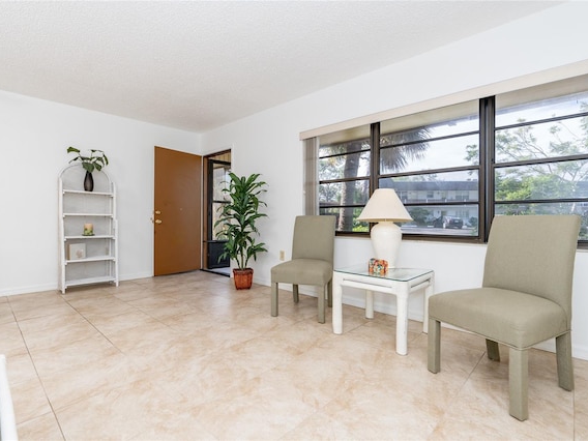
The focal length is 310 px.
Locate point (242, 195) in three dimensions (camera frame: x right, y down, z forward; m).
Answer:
(-0.67, -0.33, 3.94)

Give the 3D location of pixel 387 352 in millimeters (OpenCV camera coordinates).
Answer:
(649, 919, 2151)

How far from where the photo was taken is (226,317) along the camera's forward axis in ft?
9.41

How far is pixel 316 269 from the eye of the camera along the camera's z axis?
2.80 meters

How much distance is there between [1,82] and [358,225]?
423 centimetres

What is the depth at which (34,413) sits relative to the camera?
1437 mm

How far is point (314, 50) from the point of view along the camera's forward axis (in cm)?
273

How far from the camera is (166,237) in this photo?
16.0 ft

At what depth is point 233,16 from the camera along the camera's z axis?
2.25 m

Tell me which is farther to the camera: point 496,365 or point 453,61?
point 453,61

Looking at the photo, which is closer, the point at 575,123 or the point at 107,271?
the point at 575,123

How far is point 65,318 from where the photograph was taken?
2794mm

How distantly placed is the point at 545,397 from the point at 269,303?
231cm

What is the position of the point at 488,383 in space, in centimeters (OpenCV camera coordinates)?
(110, 92, 177)

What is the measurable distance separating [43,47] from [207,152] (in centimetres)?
277

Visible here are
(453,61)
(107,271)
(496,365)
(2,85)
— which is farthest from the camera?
(107,271)

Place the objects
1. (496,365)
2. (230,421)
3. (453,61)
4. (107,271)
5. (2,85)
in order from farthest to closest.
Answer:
1. (107,271)
2. (2,85)
3. (453,61)
4. (496,365)
5. (230,421)

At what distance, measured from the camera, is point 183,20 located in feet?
7.48

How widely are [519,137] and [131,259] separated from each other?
4907 mm

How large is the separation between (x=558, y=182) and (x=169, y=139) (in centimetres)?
497

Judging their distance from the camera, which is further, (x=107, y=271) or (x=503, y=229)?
(x=107, y=271)

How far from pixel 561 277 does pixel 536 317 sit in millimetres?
387

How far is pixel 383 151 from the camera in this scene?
3188mm
